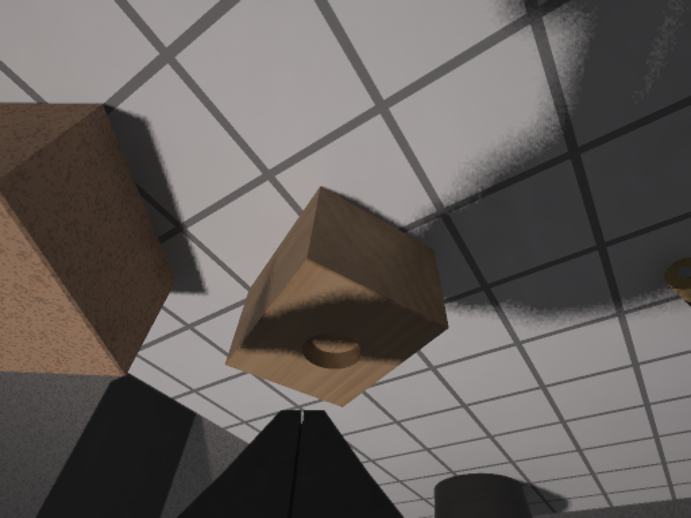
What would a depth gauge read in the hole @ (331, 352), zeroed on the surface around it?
0.7 centimeters
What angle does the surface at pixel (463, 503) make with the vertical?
5 deg
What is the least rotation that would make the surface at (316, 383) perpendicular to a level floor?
90 deg
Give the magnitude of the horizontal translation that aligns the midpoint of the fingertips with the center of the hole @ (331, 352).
0.9 centimeters
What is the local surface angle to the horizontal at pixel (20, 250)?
0 deg
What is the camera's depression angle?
48 deg
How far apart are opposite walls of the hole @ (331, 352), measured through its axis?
2.2 centimeters
